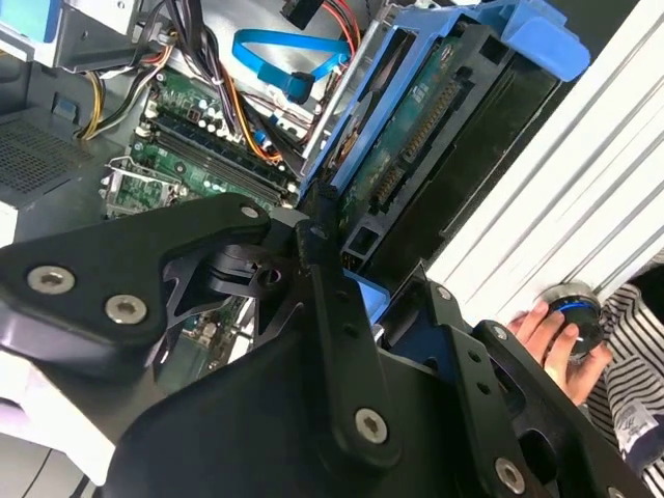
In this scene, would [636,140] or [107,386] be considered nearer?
[107,386]

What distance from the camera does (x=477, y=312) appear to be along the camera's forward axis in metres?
0.495

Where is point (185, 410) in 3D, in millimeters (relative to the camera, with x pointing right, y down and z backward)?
(-22, 25, -62)

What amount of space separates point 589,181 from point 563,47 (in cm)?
37.5

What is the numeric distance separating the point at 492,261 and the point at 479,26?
390mm

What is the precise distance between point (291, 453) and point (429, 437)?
29mm

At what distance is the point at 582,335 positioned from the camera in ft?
1.431

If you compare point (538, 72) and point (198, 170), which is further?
point (198, 170)

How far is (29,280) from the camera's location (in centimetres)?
6.5

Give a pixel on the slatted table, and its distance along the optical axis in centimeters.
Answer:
(581,176), 40.7 centimeters

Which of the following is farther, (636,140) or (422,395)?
(636,140)

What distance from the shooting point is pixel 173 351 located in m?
0.433

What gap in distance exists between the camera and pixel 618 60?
356mm

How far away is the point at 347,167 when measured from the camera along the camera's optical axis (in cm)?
15.4

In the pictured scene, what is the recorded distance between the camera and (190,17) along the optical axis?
254 mm

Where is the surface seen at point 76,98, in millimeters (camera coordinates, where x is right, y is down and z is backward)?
(-242, -141, -388)

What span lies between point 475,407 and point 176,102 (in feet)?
1.240

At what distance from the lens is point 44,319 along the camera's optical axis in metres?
0.061
